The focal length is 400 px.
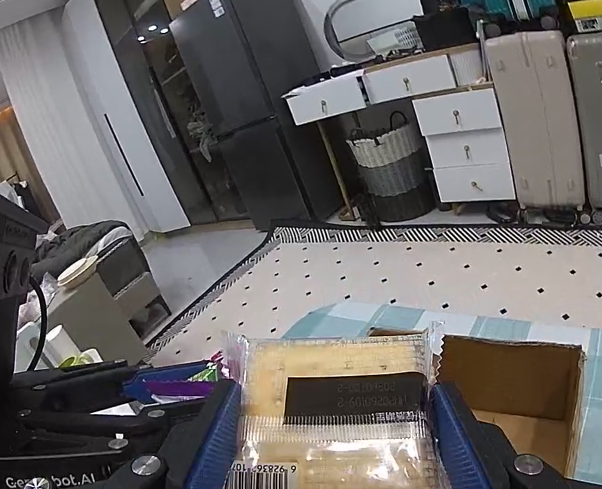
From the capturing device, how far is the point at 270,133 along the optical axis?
88.50 inches

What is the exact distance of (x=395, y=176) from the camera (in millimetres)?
1999

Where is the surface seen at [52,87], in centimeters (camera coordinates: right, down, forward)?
(-244.2, -159.8, 311.9)

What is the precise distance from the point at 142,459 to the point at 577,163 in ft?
5.764

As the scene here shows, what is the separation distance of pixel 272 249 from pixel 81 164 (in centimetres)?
239.1

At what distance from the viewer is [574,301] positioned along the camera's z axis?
42.50 inches

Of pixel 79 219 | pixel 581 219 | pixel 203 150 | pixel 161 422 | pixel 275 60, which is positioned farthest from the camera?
pixel 79 219

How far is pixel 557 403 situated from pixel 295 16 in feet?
8.194

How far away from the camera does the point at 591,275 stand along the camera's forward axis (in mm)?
1140

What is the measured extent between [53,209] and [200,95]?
2.034 m

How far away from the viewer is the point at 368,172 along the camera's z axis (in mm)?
2080

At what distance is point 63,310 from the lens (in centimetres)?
128.6

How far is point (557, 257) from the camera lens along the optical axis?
1299mm

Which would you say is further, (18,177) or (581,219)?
(18,177)

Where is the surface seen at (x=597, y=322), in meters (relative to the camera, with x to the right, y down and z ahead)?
(0.912, 0.217, 0.962)

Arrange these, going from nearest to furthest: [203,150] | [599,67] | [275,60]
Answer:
1. [599,67]
2. [275,60]
3. [203,150]

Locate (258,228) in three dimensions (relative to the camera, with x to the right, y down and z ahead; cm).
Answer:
(-29.9, -11.7, 278.6)

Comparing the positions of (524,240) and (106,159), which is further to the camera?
(106,159)

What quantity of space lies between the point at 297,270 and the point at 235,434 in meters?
1.927

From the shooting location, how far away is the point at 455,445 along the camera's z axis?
3.06 inches

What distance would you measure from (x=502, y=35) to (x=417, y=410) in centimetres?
165.9

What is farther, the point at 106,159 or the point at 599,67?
the point at 106,159

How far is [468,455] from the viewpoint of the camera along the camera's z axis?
0.070m
